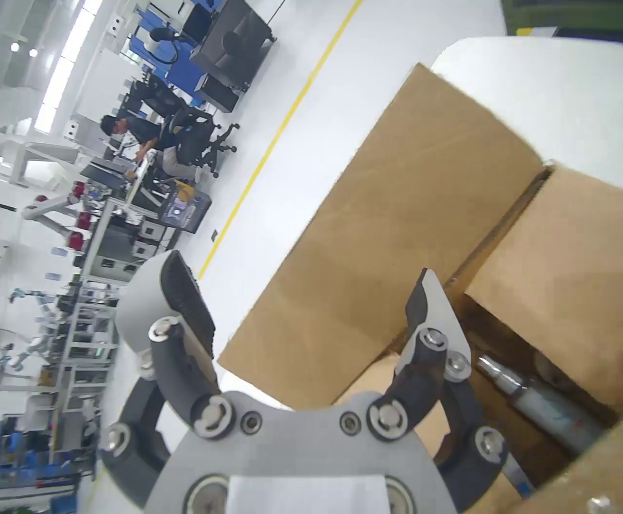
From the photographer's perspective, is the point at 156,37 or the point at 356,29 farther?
the point at 156,37

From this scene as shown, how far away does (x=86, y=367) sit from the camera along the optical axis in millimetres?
3694

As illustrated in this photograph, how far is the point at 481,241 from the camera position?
181mm

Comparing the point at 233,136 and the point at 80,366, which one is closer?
the point at 233,136

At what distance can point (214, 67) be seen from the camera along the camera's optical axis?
2.65 meters

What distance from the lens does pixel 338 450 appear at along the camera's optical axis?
5.4 cm

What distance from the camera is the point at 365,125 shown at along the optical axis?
134.9cm

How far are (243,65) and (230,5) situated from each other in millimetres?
582

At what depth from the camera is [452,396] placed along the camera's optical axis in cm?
7.5

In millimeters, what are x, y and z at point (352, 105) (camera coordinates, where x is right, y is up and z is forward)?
(322, 984, 1469)

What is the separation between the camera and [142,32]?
2326mm

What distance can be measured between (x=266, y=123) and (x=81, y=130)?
538.3 centimetres

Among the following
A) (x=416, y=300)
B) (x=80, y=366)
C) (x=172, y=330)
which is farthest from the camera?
(x=80, y=366)

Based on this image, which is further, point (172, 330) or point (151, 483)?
point (172, 330)

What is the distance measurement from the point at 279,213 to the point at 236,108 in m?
2.17

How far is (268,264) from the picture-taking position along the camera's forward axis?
1.62m

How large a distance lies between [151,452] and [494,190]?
243mm

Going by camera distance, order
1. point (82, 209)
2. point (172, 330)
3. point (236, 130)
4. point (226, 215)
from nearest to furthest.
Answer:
point (172, 330), point (226, 215), point (236, 130), point (82, 209)

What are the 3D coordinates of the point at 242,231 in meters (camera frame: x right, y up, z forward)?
(-0.521, 0.233, 2.002)

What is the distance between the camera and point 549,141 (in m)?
0.28

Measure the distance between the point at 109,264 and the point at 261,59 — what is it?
10.625ft

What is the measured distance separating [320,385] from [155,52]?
12.943 ft

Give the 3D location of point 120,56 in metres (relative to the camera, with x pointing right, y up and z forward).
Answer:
(-3.634, 4.039, 4.212)
